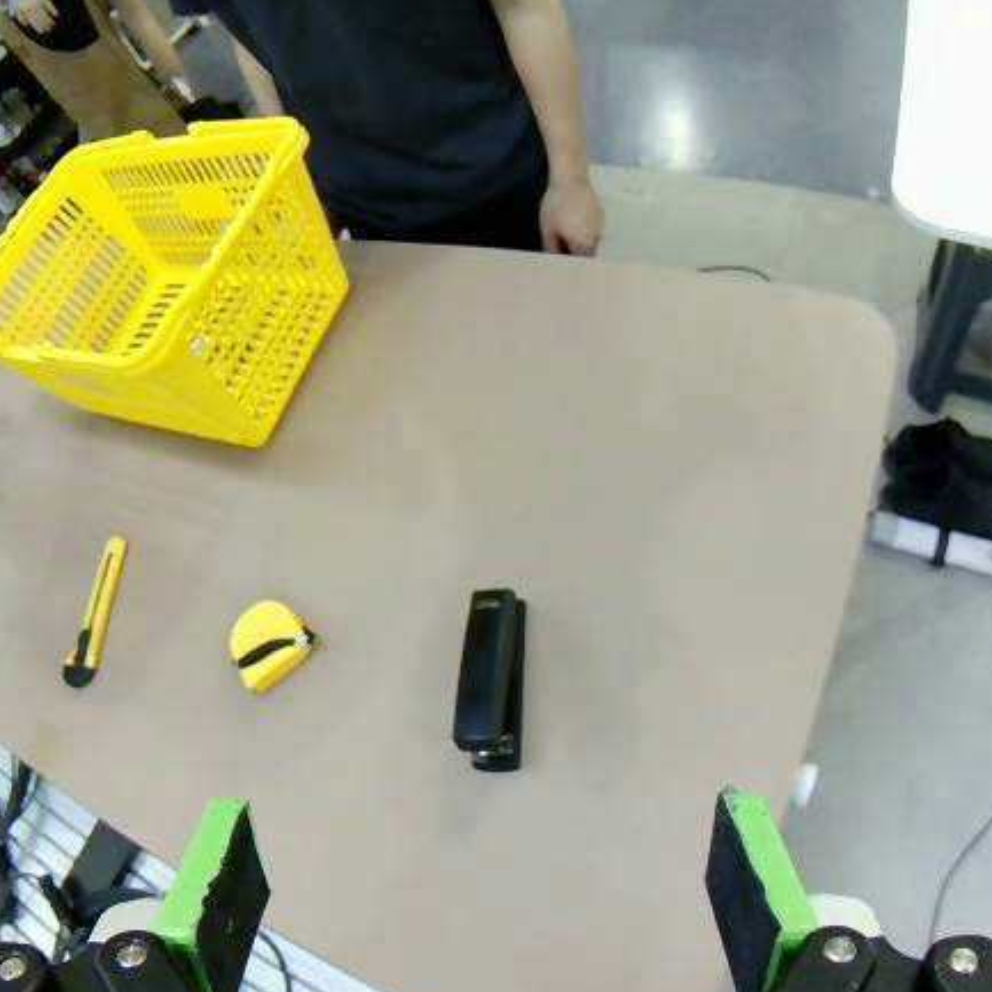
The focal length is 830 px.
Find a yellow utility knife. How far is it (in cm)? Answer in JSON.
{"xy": [81, 665], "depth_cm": 68.5}
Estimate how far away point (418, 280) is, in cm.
74.0
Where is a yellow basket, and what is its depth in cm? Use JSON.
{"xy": [92, 278], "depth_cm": 80.2}
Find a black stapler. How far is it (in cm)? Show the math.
Position in the image: (489, 688)
Endpoints: (486, 771), (492, 590)
Apparent size = √((492 - 486)² + (771 - 590)²) = 181 px
Real size ≈ 12.0 cm
Depth = focal length × real size / apparent size = 830 × 12.0 / 181 = 55.0 cm
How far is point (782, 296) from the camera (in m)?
0.613
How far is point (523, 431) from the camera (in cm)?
63.9
